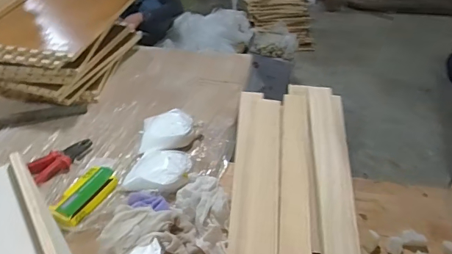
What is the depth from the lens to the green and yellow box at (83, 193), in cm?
78.0
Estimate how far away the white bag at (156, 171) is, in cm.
80.8
